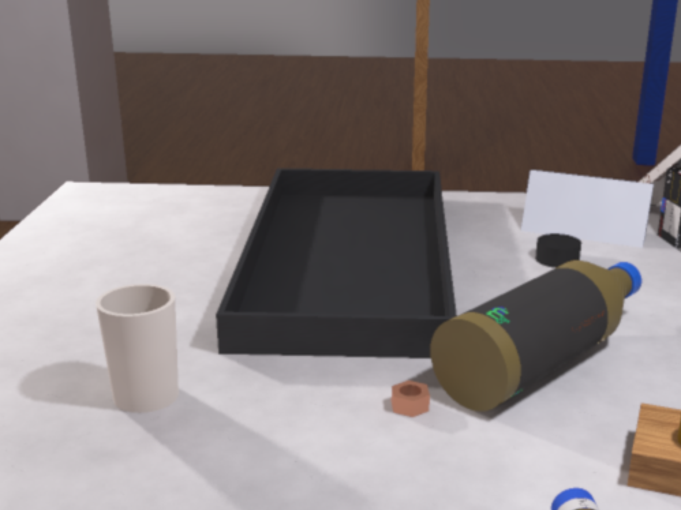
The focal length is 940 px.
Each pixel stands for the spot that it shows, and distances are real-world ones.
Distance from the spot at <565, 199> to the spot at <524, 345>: 37.9 centimetres
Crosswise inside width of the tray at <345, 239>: 17.7 centimetres
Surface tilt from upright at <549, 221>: 23 deg
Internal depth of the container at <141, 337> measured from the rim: 7.4 centimetres
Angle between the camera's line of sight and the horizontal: 22 deg
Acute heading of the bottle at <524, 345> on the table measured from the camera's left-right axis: 45 deg
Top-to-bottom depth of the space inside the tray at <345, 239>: 2.9 centimetres
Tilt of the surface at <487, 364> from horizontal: 90 deg
